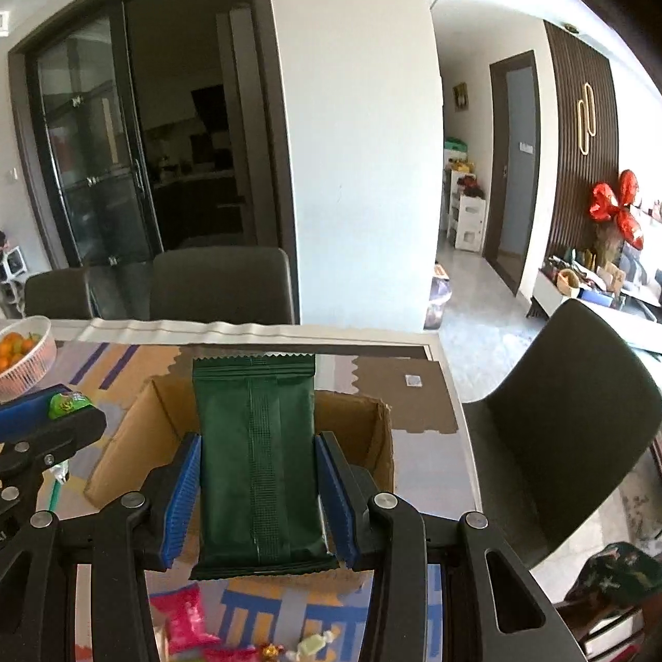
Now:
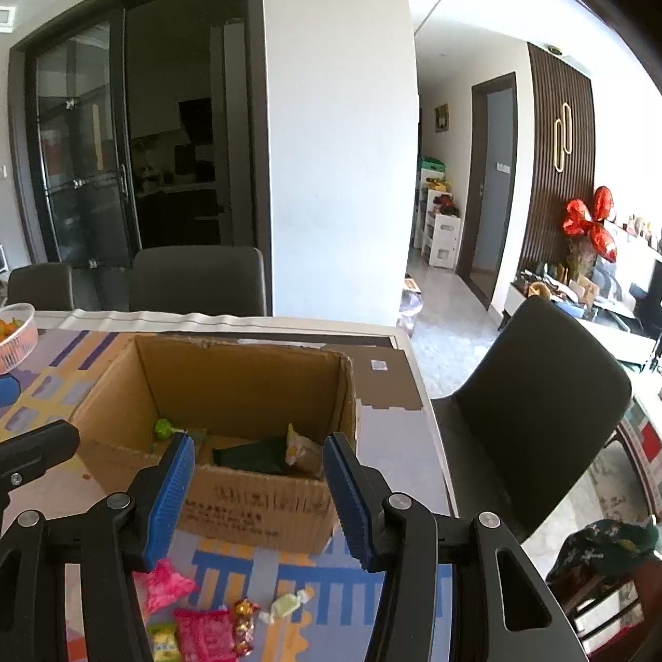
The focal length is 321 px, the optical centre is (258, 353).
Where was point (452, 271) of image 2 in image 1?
[479, 254]
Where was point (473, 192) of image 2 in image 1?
[497, 173]
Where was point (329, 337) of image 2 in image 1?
[361, 348]
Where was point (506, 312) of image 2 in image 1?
[534, 298]
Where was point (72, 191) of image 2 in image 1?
[86, 188]
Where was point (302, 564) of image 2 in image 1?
[330, 604]
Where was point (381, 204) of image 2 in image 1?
[408, 192]
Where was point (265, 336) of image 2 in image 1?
[294, 348]
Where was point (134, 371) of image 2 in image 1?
[154, 413]
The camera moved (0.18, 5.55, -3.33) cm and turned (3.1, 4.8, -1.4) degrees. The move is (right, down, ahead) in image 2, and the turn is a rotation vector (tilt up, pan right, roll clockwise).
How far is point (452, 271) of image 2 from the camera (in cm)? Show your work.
Same point in image 1: (479, 254)
Lens distortion: too large to triangulate
Estimated depth ≈ 297.1 cm
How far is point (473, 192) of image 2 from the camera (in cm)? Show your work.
Same point in image 1: (497, 173)
Lens distortion: too large to triangulate
Estimated depth ≈ 239.3 cm
